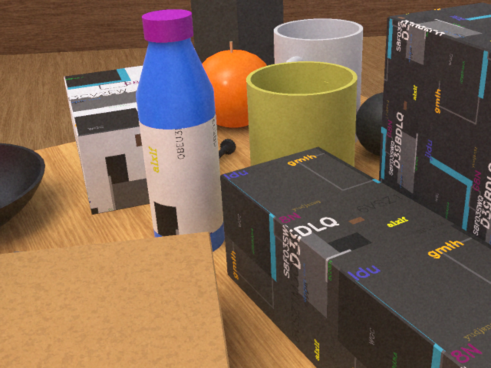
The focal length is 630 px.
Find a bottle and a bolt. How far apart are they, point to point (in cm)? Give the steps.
Bottle: pixel (179, 131), depth ≈ 39.2 cm
Bolt: pixel (226, 147), depth ≈ 57.6 cm
Gap across the image ≈ 2.4 cm
Depth gap = 57.6 − 39.2 = 18.4 cm
Straight-line distance = √(gap across the image² + depth gap²) = √(2.4² + 18.4²) = 18.6 cm
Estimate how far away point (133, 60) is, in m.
3.590
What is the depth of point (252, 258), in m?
0.372
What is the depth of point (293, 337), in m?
0.350
